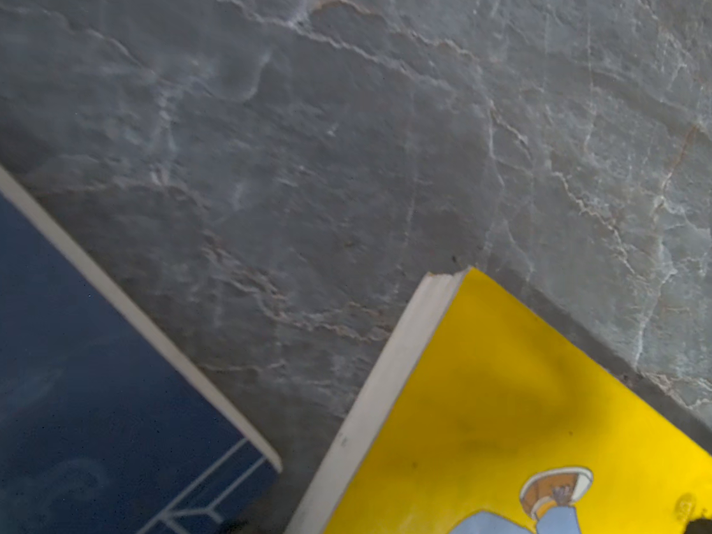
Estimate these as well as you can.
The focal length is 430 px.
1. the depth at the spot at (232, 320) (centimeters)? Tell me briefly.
In camera coordinates, the spot at (232, 320) has a depth of 10.4 centimeters.
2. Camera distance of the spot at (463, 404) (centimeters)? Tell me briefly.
Looking through the camera, the spot at (463, 404) is about 9.5 centimeters away.
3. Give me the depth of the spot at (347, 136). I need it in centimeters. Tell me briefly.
The distance from the camera to the spot at (347, 136) is 11.1 centimeters.
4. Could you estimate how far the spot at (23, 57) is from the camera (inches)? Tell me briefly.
The spot at (23, 57) lies at roughly 3.9 inches from the camera.
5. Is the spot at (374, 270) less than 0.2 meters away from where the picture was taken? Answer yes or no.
Yes.
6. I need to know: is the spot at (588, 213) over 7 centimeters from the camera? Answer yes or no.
Yes.
